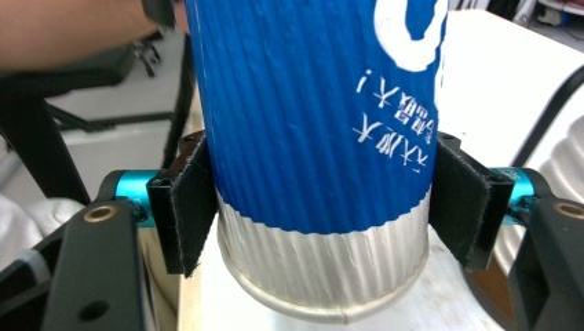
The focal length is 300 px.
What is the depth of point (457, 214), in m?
0.08
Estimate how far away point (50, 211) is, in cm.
31.0
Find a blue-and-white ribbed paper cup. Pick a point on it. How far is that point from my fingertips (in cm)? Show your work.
Where the fingertips would meet: pixel (315, 182), depth ≈ 11.2 cm
Blue-and-white ribbed paper cup: pixel (318, 69), depth ≈ 6.0 cm
Forward = object depth - fingertip depth = 6.0 - 11.2 = -5.2 cm
Right of the fingertips ≈ -0.3 cm
Down from the fingertips ≈ -2.6 cm
Total distance = √(forward² + right² + down²) = √((-5.2)² + (-0.3)² + (-2.6)²) = 5.8 cm
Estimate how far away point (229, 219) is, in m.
0.09
